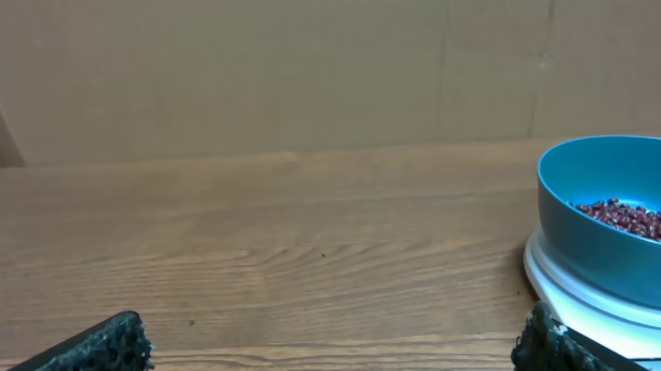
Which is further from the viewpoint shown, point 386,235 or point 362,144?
point 362,144

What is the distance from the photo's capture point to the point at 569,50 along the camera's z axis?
557 mm

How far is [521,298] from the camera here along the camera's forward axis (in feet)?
1.058

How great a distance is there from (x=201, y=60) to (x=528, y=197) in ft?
1.552

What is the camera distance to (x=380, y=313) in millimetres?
321

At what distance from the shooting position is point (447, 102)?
594 millimetres

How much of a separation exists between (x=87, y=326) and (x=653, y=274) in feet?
1.365

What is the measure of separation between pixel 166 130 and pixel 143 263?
0.280m

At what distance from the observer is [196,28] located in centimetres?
55.1

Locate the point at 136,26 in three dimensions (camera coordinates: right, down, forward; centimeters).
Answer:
(-26.5, -21.8, 55.0)

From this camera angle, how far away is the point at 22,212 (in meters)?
0.517

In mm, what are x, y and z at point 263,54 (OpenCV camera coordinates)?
(-94, -186, 565)

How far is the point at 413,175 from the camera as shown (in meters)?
0.528

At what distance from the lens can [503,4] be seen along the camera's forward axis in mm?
530

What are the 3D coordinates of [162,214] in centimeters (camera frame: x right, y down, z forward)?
(-20.4, 3.6, 48.4)

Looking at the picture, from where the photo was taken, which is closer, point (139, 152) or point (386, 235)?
point (386, 235)

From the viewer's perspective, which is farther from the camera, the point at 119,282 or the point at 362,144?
the point at 362,144

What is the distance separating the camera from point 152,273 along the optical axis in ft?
1.273

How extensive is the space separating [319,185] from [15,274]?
33.8 cm

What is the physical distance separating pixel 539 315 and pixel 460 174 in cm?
45.0

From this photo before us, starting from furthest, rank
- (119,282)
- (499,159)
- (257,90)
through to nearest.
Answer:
(257,90) > (499,159) > (119,282)

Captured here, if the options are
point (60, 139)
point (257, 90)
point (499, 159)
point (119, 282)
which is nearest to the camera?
point (119, 282)

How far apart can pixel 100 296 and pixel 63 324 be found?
1.39 inches
